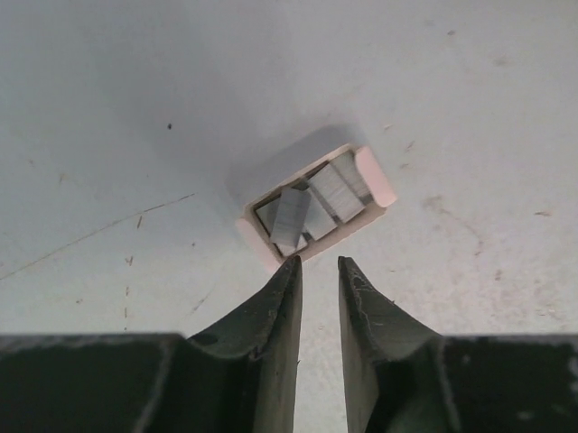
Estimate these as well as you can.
> Can you tell me the distance from the gripper's fingers to the small pink-white box near (374,177), in mm? A rough figure will do.
47 mm
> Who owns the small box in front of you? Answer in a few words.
Can't tell from the photo.
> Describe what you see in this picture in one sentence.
Two dark gripper fingers point toward a small, pale pinkish open box holding grey and whitish rectangular blocks, on a light, stained surface.
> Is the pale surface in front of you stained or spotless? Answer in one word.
Stained
